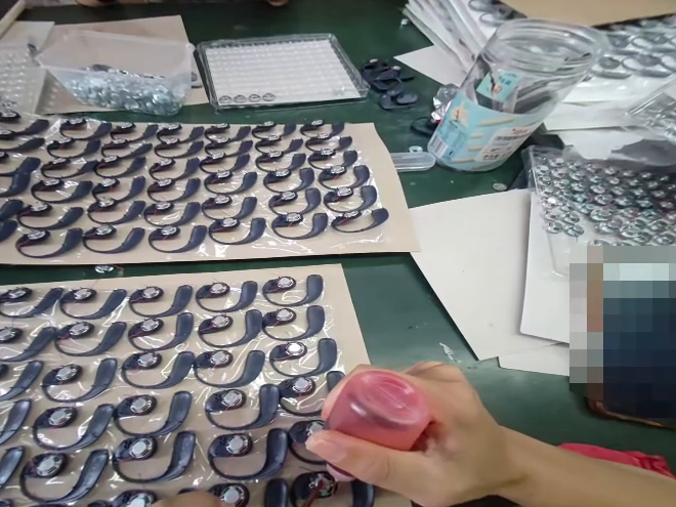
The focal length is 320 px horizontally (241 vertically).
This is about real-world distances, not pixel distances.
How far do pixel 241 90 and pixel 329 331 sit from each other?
45.4cm

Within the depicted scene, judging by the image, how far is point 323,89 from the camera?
1.644 feet

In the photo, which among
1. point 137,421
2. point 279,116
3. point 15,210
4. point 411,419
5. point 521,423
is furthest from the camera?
point 279,116

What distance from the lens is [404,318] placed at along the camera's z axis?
0.282 metres

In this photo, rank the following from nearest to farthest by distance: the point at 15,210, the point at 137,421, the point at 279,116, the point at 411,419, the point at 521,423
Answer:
the point at 411,419
the point at 137,421
the point at 521,423
the point at 15,210
the point at 279,116

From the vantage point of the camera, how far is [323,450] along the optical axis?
12.1 cm

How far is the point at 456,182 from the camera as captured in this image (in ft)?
1.377

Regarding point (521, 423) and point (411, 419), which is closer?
point (411, 419)

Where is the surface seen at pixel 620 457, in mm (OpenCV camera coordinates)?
(188, 183, 225)

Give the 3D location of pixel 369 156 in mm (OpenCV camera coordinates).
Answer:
(29, -137, 386)

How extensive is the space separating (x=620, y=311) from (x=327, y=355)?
0.247m

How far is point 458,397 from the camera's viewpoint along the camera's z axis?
0.477 ft

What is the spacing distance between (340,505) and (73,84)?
637mm

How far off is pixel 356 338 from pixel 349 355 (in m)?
0.020

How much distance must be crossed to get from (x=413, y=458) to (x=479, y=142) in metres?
0.387

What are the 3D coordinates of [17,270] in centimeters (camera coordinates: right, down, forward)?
(-28.3, 1.8, 23.7)

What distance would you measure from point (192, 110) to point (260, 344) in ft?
1.466

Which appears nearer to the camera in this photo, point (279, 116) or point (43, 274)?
point (43, 274)

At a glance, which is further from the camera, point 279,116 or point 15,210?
point 279,116

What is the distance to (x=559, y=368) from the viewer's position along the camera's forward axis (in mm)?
281

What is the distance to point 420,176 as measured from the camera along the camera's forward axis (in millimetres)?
417

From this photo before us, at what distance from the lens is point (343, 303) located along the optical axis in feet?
0.920

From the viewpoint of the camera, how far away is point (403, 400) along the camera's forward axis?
132 mm
